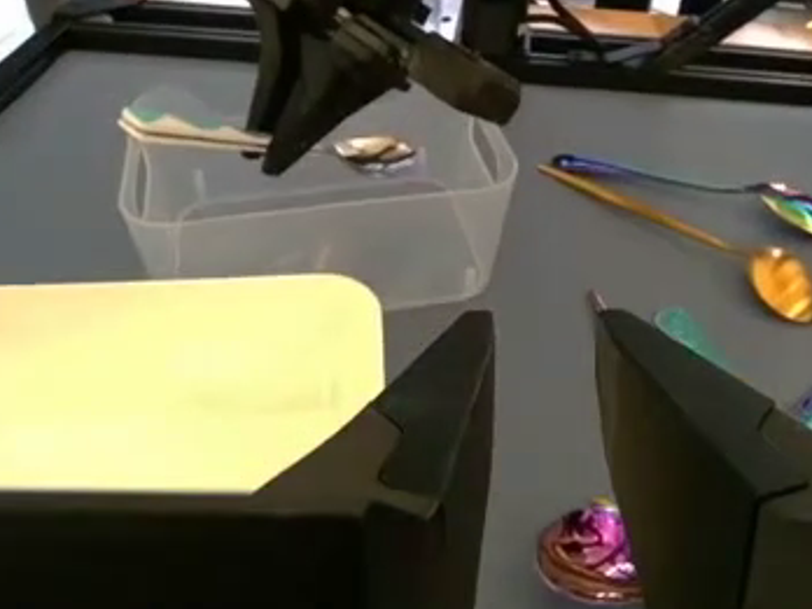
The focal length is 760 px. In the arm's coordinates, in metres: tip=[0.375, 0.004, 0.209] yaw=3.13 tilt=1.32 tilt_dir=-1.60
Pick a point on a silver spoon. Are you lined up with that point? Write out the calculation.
Silver spoon: pixel (372, 152)
Spot straight below the gripper: below the image
Offset right in the image ≈ -0.064 m
Offset up in the image ≈ 0.346 m
Image right, in the arm's axes = (cos(yaw), sin(yaw)) = (cos(3.13), sin(3.13)) = (-1.000, 0.012)
Image up, in the arm's axes = (-sin(yaw), cos(yaw)) = (-0.012, -1.000)
Move = offset right × image right + offset up × image up = -0.064 × (-1.000, 0.012) + 0.346 × (-0.012, -1.000) = (0.060, -0.347) m
Goal = tip + move = (0.375, 0.004) + (0.060, -0.347) = (0.435, -0.343) m
Length of the move = √(0.060² + (-0.347)²) = 0.352 m
Lined up (within 0.02 m)? 0.352 ≥ 0.02, so no
